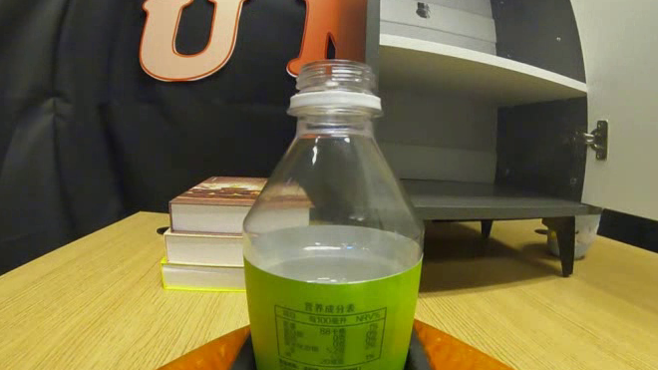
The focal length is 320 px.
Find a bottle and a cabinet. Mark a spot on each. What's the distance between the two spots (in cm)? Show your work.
Bottle: pixel (332, 267), depth ≈ 8.7 cm
Cabinet: pixel (461, 78), depth ≈ 42.7 cm
Gap in the image plane ≈ 28.4 cm
Depth gap = 42.7 - 8.7 = 34.0 cm
Straight-line distance = sqrt(gap in the image plane^2 + depth gap^2) = sqrt(28.4^2 + 34.0^2) = 44.3 cm
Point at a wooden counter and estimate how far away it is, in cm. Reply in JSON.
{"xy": [72, 307], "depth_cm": 24.8}
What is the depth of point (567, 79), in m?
0.354
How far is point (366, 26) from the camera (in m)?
0.323
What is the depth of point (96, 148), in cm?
73.7
